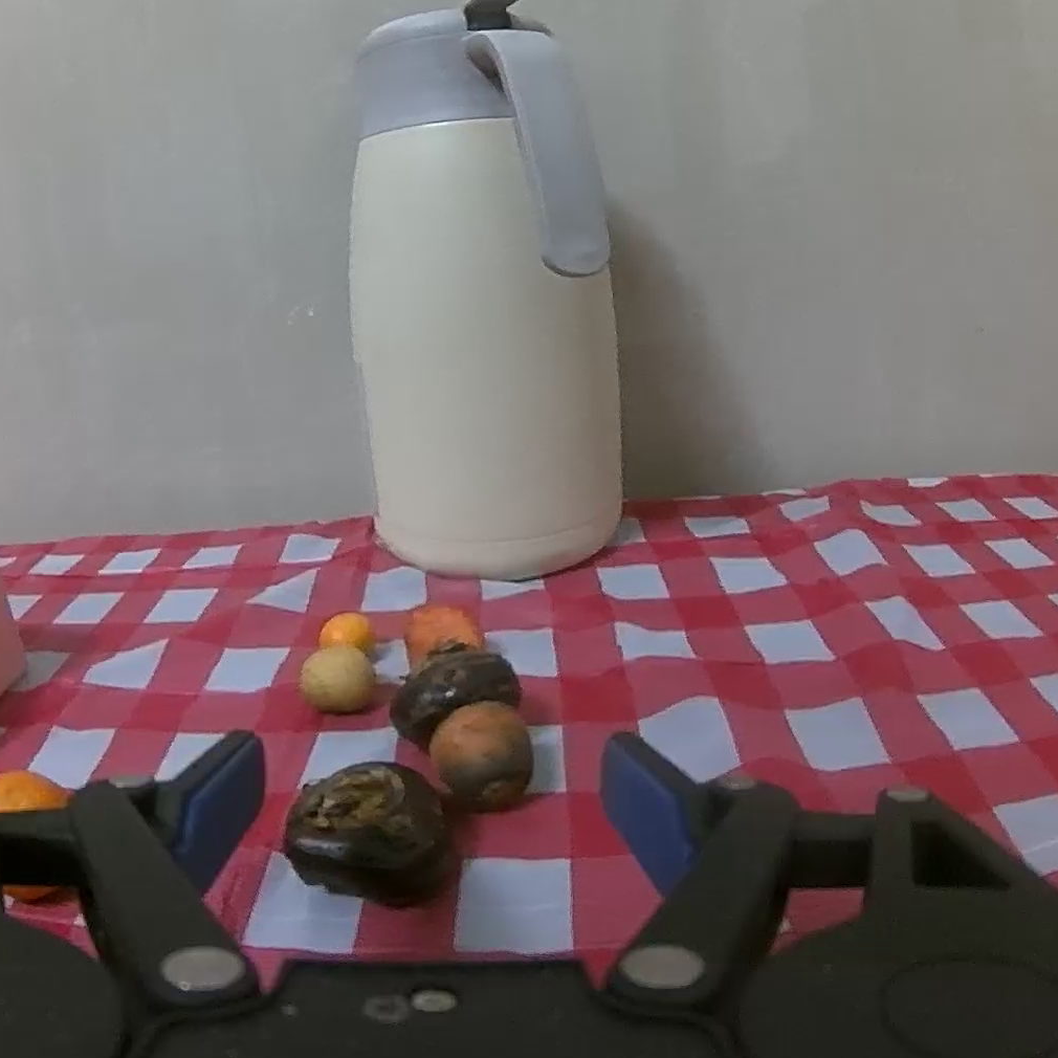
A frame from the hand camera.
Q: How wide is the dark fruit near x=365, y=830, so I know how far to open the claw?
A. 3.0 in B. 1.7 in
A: B.
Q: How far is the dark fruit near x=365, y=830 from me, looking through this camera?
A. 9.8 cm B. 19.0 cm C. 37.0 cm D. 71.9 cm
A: B.
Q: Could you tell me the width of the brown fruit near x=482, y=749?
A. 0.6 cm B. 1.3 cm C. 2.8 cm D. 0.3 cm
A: C.
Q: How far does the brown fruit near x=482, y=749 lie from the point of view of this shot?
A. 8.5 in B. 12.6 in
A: A.
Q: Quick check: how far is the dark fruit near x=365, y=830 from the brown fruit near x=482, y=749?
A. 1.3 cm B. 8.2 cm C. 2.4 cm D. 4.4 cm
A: D.
